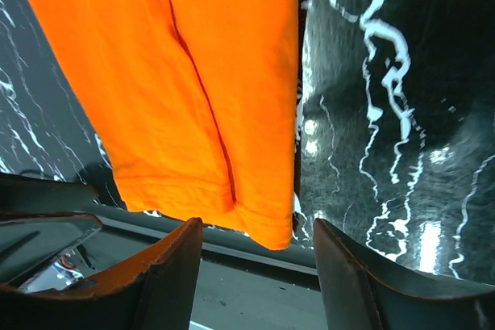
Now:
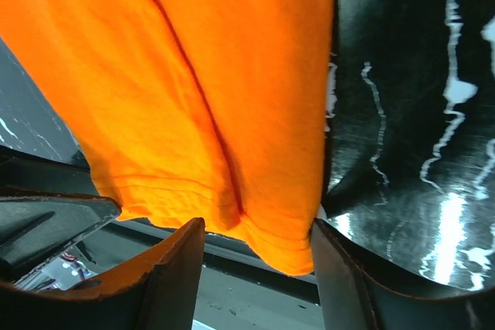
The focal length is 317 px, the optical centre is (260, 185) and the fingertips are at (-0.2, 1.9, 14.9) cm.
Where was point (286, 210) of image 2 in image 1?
[270, 196]
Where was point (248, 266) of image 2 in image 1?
[238, 258]
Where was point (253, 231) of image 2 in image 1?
[244, 215]
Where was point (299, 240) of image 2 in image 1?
[279, 219]
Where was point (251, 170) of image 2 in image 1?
[244, 167]
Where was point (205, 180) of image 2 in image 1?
[209, 177]
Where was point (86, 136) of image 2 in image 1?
[115, 145]
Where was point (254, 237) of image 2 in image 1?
[245, 219]
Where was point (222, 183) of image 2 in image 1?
[222, 178]
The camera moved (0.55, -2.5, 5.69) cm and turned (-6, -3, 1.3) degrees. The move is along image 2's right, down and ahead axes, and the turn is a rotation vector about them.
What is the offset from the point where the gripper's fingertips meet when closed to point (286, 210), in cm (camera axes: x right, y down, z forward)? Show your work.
Match in image 1: (270, 196)
Lens distortion: small
Corrected for the turn = (270, 196) rotated by (6, 3, -1.3) degrees = (287, 162)
Parallax in y = 162 - 210 = -48 px
Pixels from centre = 162 - 185 = -23 px
Depth = (focal length * move down - pixels from centre * move ahead) / parallax = (317 * (-2.5) - (-23) * 5.69) / (-48) = (-792.5 - (-130.87)) / (-48) = -661.63 / (-48) = 13.8 cm
Right of the camera = (x - centre x) * depth / focal length = (286 - 260) * 13.8 / 317 = 1.1 cm
Down from the camera = (y - centre y) * depth / focal length = (210 - 185) * 13.8 / 317 = 1.1 cm
From the fingertips = (right, down, depth) - fingertips = (1.1, 1.1, 13.8) - (-0.2, 1.9, 14.9) = (1.3, -0.8, -1.1) cm
Between the fingers? maybe
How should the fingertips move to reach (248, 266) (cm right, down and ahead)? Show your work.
Match in image 1: (238, 258)
Lens distortion: small
Corrected for the turn = (238, 258) rotated by (6, 3, -1.3) degrees = (256, 224)
Parallax in y = 224 - 266 = -42 px
Pixels from centre = 224 - 185 = 39 px
Depth = (focal length * move down - pixels from centre * move ahead) / parallax = (317 * (-2.5) - 39 * 5.69) / (-42) = (-792.5 - 221.91) / (-42) = -1014.41 / (-42) = 24.2 cm
Right of the camera = (x - centre x) * depth / focal length = (248 - 260) * 24.2 / 317 = -0.9 cm
Down from the camera = (y - centre y) * depth / focal length = (266 - 185) * 24.2 / 317 = 6.2 cm
From the fingertips = (right, down, depth) - fingertips = (-0.9, 6.2, 24.2) - (-0.2, 1.9, 14.9) = (-0.7, 4.3, 9.3) cm
Between the fingers? no
